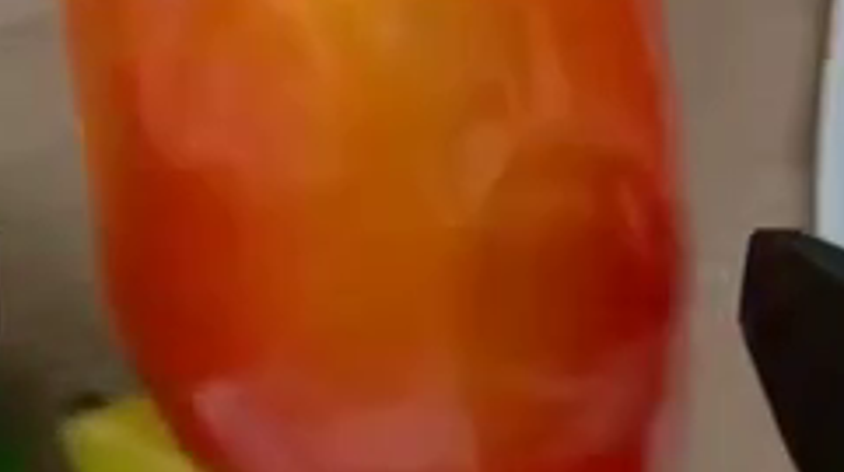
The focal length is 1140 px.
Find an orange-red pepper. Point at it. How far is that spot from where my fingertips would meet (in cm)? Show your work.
Where the fingertips would meet: pixel (363, 289), depth ~ 11.0 cm
Orange-red pepper: pixel (351, 82), depth ~ 9.4 cm
Ahead = object depth - fingertip depth = 9.4 - 11.0 = -1.6 cm
Right of the fingertips ~ -0.2 cm
Down from the fingertips ~ -2.0 cm
Total distance = sqrt(ahead**2 + right**2 + down**2) = sqrt((-1.6)**2 + (-0.2)**2 + (-2.0)**2) = 2.6 cm
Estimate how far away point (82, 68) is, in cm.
11.0
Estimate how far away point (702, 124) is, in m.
0.155
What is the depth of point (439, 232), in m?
0.096
